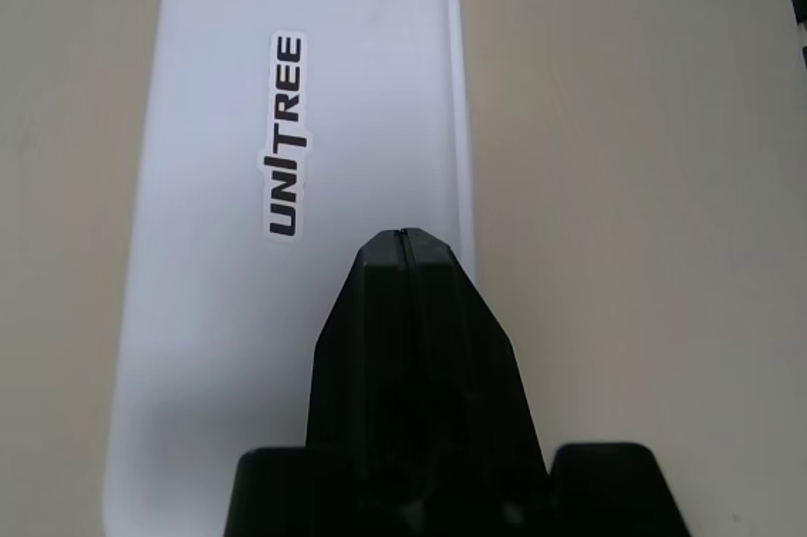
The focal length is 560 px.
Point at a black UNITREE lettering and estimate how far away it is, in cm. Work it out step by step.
Location: (282, 162)
Opposite edges: (267, 134), (309, 139)
Apparent size = sqrt((309 - 267)^2 + (139 - 134)^2) = 42 px
True size ≈ 1.1 cm
Depth = focal length * true size / apparent size = 560 * 1.1 / 42 = 14.7 cm
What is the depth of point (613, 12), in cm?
15.4
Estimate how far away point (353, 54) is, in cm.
14.7
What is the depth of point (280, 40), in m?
0.150
